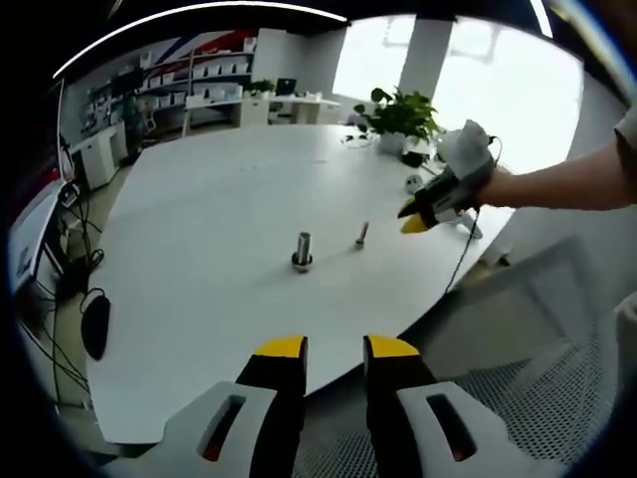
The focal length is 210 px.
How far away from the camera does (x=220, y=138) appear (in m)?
0.781

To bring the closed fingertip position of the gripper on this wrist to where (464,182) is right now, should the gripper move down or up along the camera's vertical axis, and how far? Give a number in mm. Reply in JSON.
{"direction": "up", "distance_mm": 133}

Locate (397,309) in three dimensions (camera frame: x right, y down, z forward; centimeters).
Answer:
(10.4, 10.5, 31.6)

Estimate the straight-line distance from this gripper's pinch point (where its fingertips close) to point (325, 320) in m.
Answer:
0.169

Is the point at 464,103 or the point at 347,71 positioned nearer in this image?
the point at 464,103

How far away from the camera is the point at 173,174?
1.640 feet

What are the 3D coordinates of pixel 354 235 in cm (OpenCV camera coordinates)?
(4.5, -1.7, 43.1)

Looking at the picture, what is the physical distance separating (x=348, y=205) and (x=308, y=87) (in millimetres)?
4928

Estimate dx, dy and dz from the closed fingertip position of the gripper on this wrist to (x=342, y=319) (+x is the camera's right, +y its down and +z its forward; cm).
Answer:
(1.7, 5.7, 16.5)

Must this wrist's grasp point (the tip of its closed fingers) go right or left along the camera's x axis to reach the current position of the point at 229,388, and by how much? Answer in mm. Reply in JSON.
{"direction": "left", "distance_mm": 34}

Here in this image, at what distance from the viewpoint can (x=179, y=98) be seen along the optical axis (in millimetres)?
2792

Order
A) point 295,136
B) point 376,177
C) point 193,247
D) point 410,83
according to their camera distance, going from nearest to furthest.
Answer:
point 193,247 < point 376,177 < point 295,136 < point 410,83

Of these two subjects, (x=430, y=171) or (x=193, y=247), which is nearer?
(x=193, y=247)

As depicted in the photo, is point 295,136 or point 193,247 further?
point 295,136

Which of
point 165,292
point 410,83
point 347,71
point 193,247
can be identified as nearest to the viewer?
point 165,292

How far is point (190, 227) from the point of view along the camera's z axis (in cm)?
35.8

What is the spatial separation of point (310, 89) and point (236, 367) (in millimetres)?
5219

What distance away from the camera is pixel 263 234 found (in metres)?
0.384

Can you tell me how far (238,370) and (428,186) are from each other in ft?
1.257

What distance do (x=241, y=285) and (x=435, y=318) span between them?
0.327 meters

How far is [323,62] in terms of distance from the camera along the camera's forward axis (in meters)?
3.282

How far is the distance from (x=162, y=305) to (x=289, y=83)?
154.19 inches

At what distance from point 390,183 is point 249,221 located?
47.9 centimetres

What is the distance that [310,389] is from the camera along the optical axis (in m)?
0.208

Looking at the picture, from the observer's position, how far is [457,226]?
22.12 inches

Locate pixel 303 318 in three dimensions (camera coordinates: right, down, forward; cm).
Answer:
(-4.1, 10.3, 27.9)

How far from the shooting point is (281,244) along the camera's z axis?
14.75 inches
